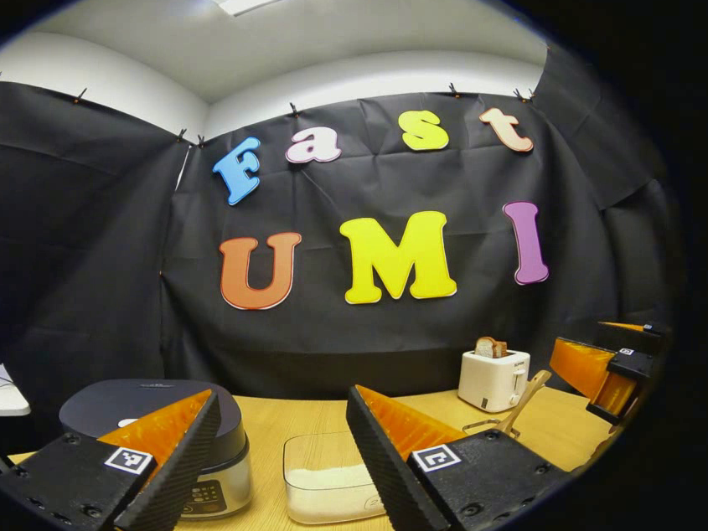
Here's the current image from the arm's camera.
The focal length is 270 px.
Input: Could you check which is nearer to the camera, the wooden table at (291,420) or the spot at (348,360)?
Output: the wooden table at (291,420)
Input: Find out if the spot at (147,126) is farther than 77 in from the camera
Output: nope
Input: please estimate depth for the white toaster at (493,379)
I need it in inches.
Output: roughly 20.1 in
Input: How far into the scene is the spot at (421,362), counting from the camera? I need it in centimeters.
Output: roughly 70.7 cm
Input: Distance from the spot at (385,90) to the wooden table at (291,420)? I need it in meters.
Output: roughly 1.719 m
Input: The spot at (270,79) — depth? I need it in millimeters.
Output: roughly 1468 mm
